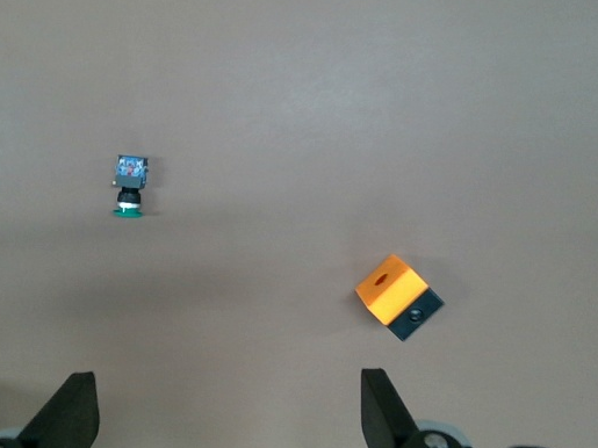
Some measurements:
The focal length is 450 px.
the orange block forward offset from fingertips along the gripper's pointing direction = 37.2 centimeters
